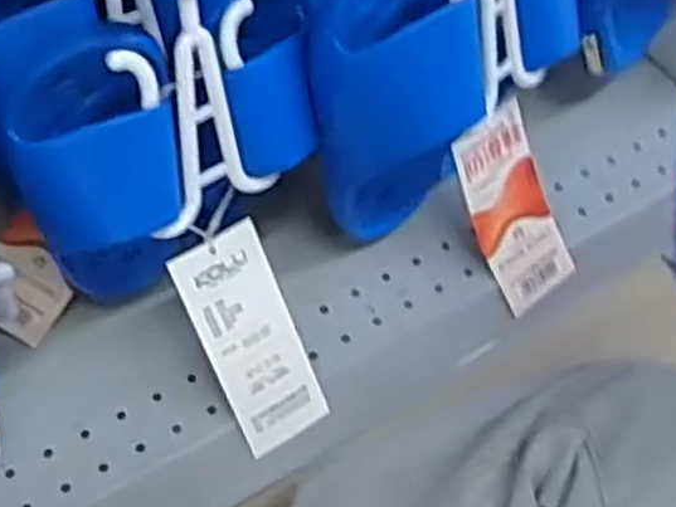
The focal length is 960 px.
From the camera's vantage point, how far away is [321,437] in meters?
0.624

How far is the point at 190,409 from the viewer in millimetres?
596

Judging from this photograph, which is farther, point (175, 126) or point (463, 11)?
point (463, 11)

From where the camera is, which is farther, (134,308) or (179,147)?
(134,308)

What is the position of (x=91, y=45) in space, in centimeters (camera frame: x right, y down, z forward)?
(-11.8, -10.0, 45.2)

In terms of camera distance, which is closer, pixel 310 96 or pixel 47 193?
pixel 47 193

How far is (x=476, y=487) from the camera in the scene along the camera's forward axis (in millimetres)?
543

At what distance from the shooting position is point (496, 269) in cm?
68.0

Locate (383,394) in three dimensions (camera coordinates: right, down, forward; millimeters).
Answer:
(29, 94, 643)

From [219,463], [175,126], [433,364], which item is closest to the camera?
[175,126]

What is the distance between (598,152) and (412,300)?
20.5 cm

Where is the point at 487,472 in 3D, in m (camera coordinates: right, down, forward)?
(0.082, 0.121, 0.543)

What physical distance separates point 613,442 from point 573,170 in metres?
0.291

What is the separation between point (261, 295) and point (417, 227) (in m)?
0.152

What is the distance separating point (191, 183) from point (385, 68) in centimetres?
12.8

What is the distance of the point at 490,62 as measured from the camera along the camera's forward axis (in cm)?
56.6

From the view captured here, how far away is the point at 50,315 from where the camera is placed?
2.003 feet

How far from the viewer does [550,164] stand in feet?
2.514

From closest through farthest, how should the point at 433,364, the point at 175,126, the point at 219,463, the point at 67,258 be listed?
1. the point at 175,126
2. the point at 67,258
3. the point at 219,463
4. the point at 433,364

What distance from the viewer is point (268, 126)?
0.521m

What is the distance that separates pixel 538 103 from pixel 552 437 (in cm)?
33.4

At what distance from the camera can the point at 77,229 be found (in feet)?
1.645

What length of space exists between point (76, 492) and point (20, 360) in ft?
0.328
